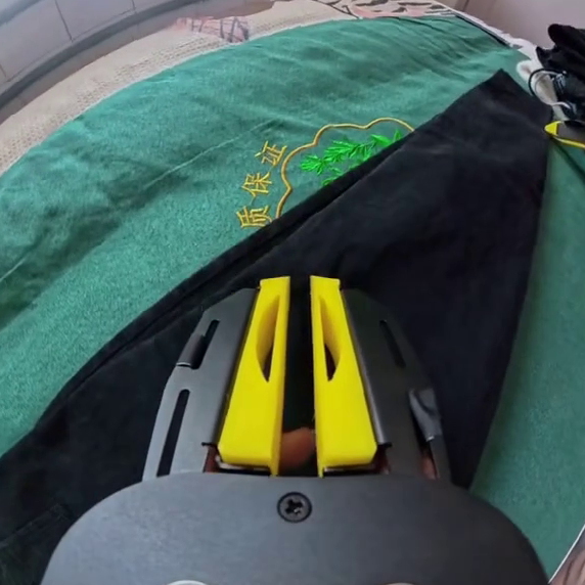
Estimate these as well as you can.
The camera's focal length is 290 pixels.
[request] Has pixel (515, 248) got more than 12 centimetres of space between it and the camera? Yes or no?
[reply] yes
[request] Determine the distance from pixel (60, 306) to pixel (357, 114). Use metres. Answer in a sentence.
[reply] The direct distance between pixel (60, 306) and pixel (357, 114) works out to 0.470 metres.
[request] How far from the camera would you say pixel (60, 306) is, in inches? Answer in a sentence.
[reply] Measured from the camera, pixel (60, 306) is 10.5 inches away.
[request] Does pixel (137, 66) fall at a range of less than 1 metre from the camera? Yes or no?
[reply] yes
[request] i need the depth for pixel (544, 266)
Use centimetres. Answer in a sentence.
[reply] From the lens, pixel (544, 266) is about 30.5 centimetres away.
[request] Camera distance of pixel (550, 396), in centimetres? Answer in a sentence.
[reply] From the lens, pixel (550, 396) is about 25.0 centimetres away.
